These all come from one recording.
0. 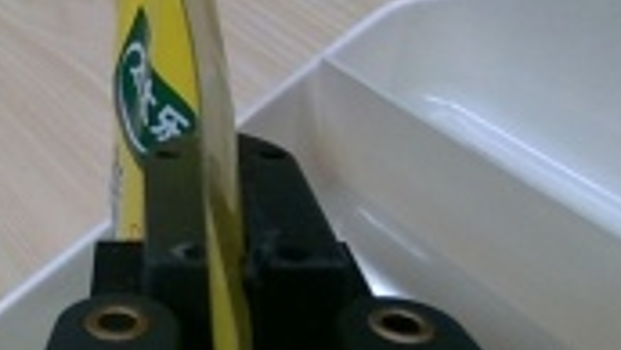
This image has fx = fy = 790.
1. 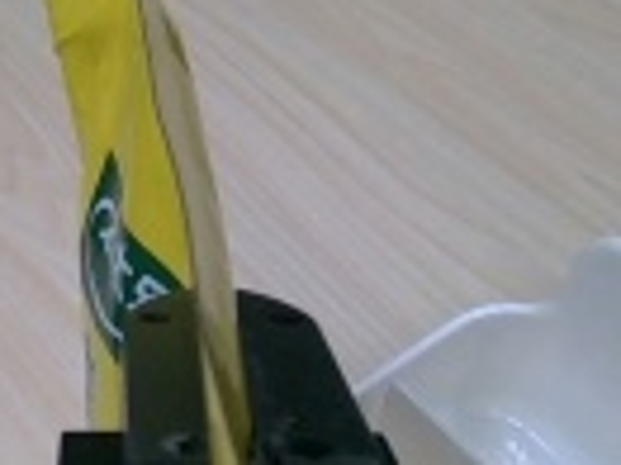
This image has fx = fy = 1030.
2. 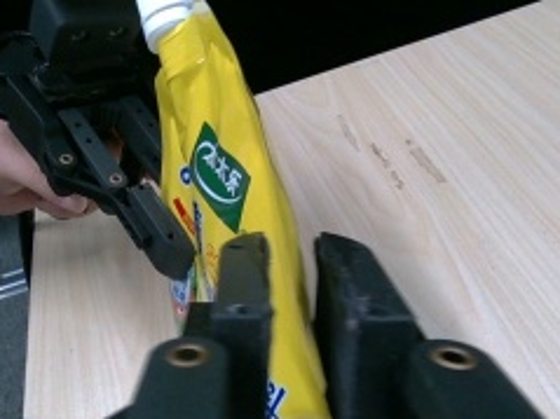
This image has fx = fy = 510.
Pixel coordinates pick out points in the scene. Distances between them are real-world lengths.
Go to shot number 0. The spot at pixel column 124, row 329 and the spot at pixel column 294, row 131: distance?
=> 21.2 centimeters
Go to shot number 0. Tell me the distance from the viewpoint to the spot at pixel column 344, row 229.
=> 29.3 centimeters
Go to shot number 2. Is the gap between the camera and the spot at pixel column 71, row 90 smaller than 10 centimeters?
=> no
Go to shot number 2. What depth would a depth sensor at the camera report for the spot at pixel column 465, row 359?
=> 7.1 centimeters
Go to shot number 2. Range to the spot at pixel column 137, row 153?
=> 27.1 centimeters
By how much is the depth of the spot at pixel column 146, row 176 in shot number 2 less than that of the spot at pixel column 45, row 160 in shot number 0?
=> 5.4 centimeters
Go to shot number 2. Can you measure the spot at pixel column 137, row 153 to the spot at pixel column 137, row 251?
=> 9.7 centimeters
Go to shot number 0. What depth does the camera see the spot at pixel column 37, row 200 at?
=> 31.6 centimeters
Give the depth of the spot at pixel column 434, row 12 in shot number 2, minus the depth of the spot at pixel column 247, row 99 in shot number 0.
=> 33.4 centimeters
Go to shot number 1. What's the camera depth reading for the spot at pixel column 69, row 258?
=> 40.5 centimeters
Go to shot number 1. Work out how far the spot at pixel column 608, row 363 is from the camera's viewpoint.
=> 31.7 centimeters
